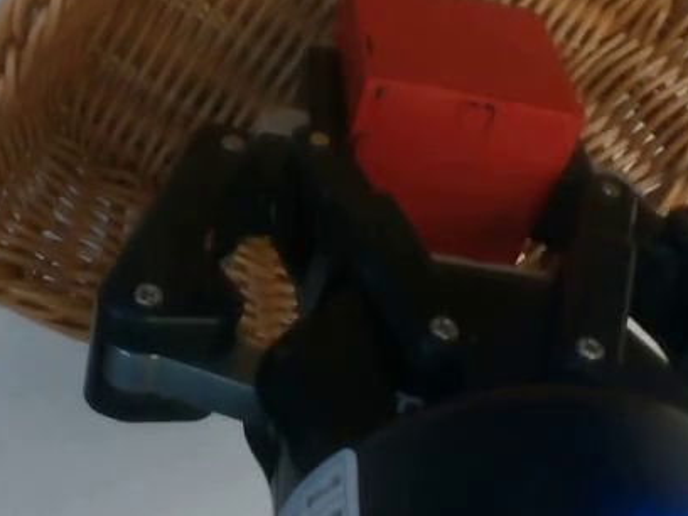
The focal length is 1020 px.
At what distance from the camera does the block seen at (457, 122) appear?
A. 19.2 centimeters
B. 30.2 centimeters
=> A
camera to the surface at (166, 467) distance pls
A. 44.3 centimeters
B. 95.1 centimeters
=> A
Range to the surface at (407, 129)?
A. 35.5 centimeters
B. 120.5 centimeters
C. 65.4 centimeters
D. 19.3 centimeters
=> D
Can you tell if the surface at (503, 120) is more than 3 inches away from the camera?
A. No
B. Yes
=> B
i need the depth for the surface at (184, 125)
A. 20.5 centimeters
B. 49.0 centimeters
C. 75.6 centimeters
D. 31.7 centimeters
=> D
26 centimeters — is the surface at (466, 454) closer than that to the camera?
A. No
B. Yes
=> B
